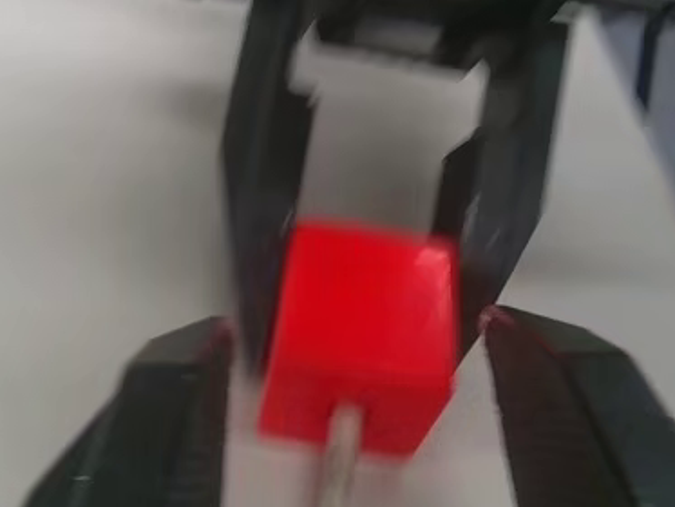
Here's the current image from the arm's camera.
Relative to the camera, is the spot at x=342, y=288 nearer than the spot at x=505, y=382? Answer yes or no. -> no
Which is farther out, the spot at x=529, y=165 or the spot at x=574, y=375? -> the spot at x=529, y=165
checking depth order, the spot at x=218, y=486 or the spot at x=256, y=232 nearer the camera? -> the spot at x=218, y=486
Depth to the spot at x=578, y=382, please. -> 7.2 centimetres
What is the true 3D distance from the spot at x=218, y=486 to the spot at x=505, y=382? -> 3.8 centimetres
